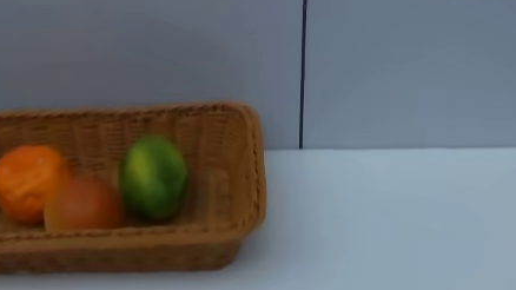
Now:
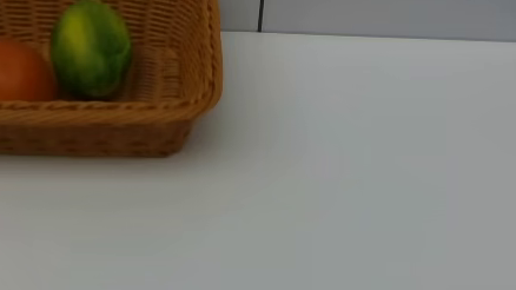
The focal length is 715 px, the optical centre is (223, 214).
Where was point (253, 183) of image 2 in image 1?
out of view
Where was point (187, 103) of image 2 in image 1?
[236, 224]
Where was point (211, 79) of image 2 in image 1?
[256, 201]
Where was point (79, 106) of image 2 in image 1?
[144, 231]
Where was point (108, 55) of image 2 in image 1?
[168, 183]
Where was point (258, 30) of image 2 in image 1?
[300, 146]
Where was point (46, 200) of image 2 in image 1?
out of view
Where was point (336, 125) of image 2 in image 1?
[373, 233]
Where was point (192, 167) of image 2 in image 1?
[244, 277]
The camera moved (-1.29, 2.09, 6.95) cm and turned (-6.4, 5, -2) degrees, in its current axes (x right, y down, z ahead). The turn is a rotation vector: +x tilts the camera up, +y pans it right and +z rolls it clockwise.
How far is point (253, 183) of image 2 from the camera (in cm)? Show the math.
Match in image 1: out of view, so can't triangulate
Depth by eye ~ 53.2 cm
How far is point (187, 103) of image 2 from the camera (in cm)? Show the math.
Match in image 1: (236, 224)
Lens distortion: small
Without the rotation = (236, 224) rotated by (6.4, -5, 2) degrees = (174, 143)
Parallax in y = 143 - 103 = 40 px
Pixels from centre = 143 - 214 = -71 px
Depth = (focal length * move down - pixels from centre * move ahead) / parallax = (715 * 2.09 - (-71) * 6.95) / 40 = (1494.35 - (-493.45)) / 40 = 1987.8 / 40 = 49.7 cm
